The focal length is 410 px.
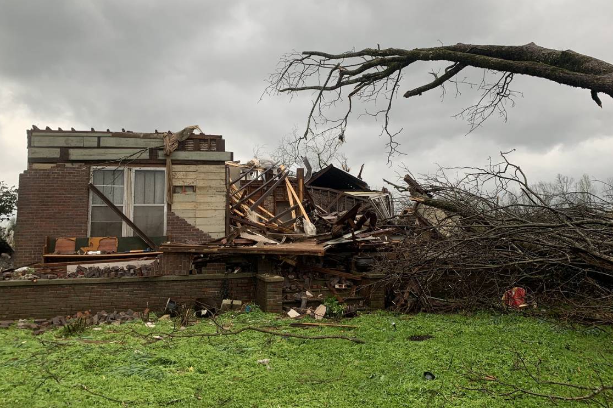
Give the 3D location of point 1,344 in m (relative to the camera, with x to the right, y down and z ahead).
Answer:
(-4.85, 2.24, 6.61)

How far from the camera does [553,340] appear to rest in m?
5.59

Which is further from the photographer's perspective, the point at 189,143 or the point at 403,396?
the point at 189,143

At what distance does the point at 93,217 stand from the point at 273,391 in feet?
25.0

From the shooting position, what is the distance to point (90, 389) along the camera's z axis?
181 inches

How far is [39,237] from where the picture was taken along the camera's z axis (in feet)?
31.8

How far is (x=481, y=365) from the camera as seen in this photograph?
469 centimetres

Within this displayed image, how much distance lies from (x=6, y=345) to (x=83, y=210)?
13.4 feet

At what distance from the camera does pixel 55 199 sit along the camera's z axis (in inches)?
390

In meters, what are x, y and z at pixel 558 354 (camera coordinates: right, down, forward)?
(3.02, 1.81, 4.95)

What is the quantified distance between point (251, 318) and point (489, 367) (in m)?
4.60

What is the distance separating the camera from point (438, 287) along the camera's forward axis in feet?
29.8

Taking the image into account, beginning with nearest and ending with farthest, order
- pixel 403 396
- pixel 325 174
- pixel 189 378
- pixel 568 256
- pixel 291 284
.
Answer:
pixel 403 396, pixel 189 378, pixel 568 256, pixel 291 284, pixel 325 174

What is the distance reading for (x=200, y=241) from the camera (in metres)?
10.4

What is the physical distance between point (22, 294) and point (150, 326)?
302 centimetres

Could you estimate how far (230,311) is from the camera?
8543mm

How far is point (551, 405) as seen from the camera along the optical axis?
3766 millimetres

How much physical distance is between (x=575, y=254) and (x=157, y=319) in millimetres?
7348

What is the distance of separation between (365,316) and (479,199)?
3205 millimetres

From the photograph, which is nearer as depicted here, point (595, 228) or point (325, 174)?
point (595, 228)

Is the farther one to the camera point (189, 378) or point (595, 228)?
point (595, 228)

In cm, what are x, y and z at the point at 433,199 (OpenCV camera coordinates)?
(295, -11, 961)

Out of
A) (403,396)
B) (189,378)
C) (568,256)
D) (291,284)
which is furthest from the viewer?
(291,284)
